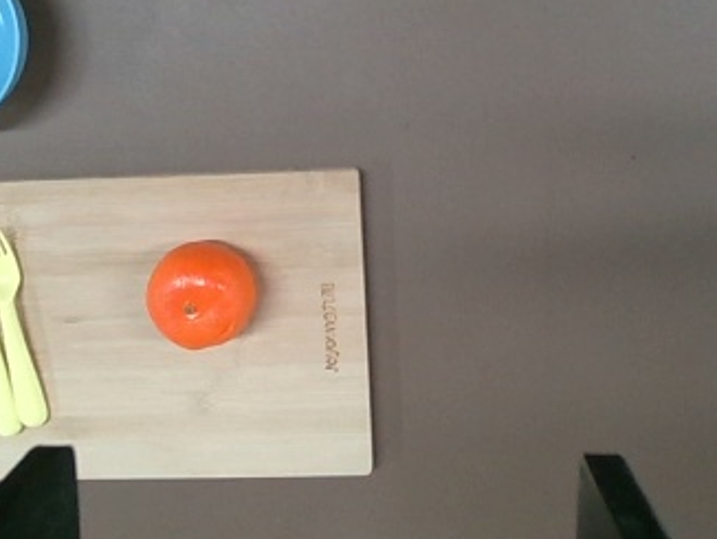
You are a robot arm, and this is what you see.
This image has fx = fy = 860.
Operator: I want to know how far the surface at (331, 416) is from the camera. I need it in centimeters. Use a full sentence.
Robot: The surface at (331, 416) appears at a camera distance of 66.7 centimeters.
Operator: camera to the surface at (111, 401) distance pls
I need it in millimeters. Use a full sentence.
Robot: The z-distance from the camera to the surface at (111, 401) is 674 millimeters.
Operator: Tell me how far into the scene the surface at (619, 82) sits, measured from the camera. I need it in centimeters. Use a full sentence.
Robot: The distance between the lens and the surface at (619, 82) is 59.9 centimeters.
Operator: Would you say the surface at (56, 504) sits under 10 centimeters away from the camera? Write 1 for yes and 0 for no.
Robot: 0
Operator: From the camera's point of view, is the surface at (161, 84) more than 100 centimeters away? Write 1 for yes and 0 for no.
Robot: 0
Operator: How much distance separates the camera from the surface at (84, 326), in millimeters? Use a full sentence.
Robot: The range from the camera to the surface at (84, 326) is 658 millimeters.
